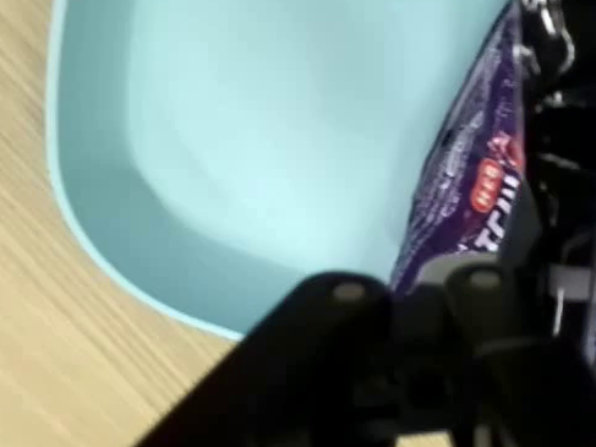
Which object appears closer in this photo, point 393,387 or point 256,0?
point 393,387

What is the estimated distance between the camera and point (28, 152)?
1.089ft

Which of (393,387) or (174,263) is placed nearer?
(393,387)

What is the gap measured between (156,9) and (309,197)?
0.082m

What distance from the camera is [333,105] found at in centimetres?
29.9

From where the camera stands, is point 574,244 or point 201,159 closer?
point 574,244

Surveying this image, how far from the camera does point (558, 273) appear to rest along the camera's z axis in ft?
0.402

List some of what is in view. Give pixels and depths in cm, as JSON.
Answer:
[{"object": "blue plate", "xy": [252, 52], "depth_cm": 29.3}]

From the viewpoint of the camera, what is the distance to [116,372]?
38.9 centimetres

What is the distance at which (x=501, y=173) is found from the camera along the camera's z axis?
0.266 meters

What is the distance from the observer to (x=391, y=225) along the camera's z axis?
0.320 meters

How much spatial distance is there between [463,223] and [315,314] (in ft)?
0.532

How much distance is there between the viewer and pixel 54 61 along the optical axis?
0.911 feet

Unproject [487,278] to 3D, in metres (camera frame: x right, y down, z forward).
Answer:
(0.027, 0.008, 0.126)

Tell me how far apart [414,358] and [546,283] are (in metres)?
0.024

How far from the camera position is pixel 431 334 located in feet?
0.379

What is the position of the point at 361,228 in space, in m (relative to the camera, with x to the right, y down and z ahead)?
(0.023, 0.002, 0.323)

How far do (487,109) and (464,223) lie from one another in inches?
1.47
